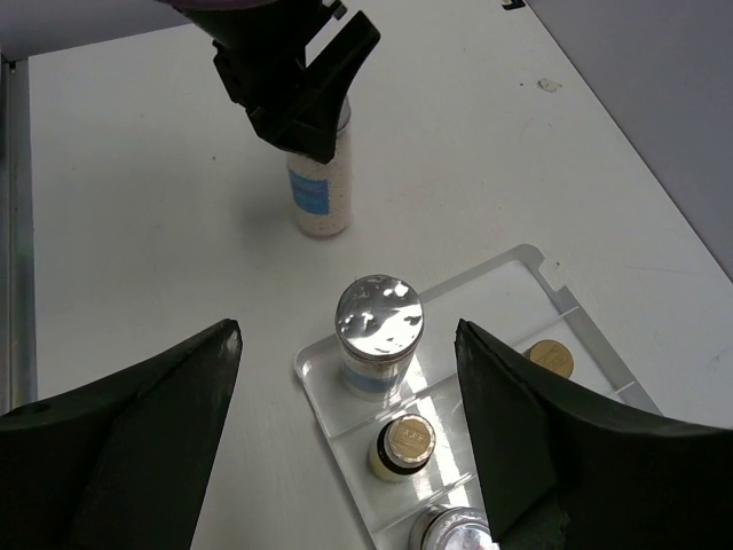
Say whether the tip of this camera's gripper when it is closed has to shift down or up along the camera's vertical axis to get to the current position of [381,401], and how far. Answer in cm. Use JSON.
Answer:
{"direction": "down", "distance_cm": 9.4}

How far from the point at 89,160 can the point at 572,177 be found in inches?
22.50

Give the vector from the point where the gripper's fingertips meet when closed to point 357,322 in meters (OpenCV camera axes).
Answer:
(0.001, 0.010, 0.141)

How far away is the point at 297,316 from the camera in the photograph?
450 millimetres

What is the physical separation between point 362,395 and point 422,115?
14.12 inches

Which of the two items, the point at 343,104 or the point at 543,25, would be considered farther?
the point at 543,25

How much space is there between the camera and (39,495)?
60 mm

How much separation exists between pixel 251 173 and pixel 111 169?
16.6 cm

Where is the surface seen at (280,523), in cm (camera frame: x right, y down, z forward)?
(-7.3, 20.2, 37.3)

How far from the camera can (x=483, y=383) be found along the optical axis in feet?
0.388

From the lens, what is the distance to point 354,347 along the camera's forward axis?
28.6 centimetres

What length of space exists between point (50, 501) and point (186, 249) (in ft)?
1.473

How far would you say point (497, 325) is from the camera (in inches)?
17.49

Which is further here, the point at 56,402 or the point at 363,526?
the point at 363,526

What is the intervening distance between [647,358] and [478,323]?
0.551 ft

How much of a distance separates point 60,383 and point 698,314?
63.3 cm

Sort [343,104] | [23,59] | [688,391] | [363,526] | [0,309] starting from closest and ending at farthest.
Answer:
[343,104] → [363,526] → [688,391] → [0,309] → [23,59]

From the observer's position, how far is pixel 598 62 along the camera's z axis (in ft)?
1.848

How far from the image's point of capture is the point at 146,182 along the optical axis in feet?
1.692

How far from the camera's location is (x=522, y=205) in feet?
1.664

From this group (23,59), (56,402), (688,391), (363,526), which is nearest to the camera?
(56,402)

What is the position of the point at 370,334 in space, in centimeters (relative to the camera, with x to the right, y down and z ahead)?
(0.2, 3.3, 28.8)

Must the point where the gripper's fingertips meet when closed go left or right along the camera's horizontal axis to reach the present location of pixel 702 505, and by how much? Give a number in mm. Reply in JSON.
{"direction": "right", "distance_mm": 42}

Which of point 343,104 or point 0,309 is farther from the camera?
point 0,309

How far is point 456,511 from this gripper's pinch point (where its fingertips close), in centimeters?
20.7

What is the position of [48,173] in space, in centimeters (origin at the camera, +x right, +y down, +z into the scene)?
(-37.3, -12.7, 52.0)

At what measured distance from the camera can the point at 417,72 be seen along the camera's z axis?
593 mm
